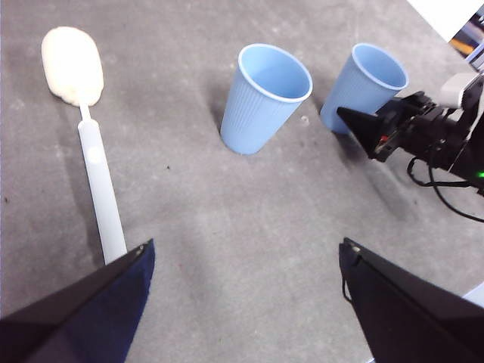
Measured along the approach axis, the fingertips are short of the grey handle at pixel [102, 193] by 167 millimetres.
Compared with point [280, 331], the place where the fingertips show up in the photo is higher.
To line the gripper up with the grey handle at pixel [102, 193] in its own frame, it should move 128 millimetres to the left and 44 millimetres down.
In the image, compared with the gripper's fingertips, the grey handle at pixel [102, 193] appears higher.
